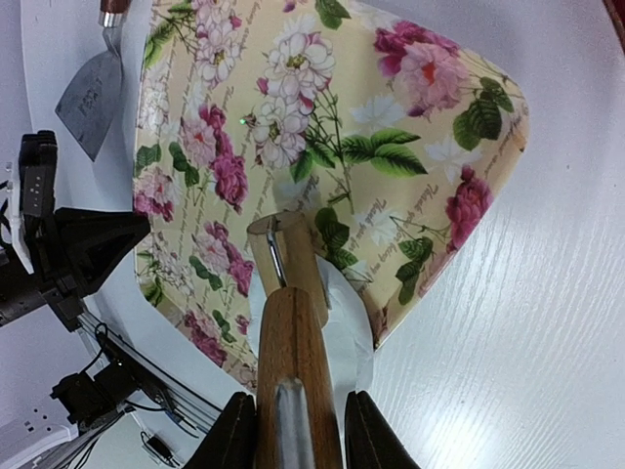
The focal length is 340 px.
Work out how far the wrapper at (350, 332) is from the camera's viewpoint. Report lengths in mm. ~164 millimeters.
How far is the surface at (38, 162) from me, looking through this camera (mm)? ~159 millimeters.
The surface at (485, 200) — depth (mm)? ~126 millimeters.
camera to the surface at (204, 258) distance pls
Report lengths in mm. ~248 millimeters.
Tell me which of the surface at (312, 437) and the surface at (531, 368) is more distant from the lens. The surface at (531, 368).
